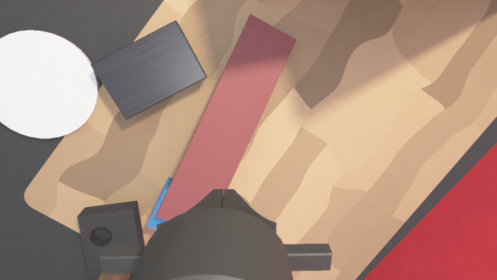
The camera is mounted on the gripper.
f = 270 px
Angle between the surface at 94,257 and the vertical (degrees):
90
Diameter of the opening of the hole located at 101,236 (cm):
2
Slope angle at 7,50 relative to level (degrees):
0
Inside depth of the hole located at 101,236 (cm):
1
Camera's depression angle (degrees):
71
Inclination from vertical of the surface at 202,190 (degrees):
82
